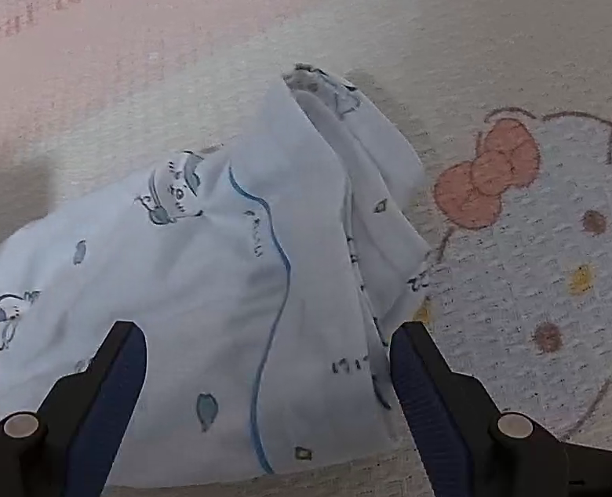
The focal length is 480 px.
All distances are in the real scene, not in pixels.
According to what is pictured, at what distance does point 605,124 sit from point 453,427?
0.19m

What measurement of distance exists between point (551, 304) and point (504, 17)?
16.4 centimetres

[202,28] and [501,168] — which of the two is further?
[202,28]

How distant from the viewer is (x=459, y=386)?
97mm

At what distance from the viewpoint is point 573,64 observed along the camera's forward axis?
0.22m

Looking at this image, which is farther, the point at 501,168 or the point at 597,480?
the point at 501,168

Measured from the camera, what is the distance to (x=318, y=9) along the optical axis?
0.27 meters

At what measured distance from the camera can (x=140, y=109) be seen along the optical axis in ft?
0.91

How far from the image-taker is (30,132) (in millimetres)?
296

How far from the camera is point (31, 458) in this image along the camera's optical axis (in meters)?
0.07

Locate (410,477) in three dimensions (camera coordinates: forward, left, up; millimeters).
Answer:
(174, -42, -91)

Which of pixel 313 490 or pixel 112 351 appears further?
pixel 313 490

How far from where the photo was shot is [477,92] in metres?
0.23

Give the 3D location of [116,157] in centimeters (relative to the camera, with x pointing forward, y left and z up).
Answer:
(26.8, 11.2, 5.3)

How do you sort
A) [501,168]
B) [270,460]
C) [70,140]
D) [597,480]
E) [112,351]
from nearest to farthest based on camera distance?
[597,480] < [112,351] < [270,460] < [501,168] < [70,140]

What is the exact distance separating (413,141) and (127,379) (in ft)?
0.56

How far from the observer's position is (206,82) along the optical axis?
0.27 metres

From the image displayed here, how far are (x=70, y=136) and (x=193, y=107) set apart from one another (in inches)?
3.62

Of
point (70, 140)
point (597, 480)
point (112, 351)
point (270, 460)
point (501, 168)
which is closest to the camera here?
point (597, 480)

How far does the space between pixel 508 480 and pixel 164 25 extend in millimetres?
327

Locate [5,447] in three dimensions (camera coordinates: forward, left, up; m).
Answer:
(0.068, 0.051, -0.037)

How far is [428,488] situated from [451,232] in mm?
108

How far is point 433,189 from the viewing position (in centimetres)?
21.2
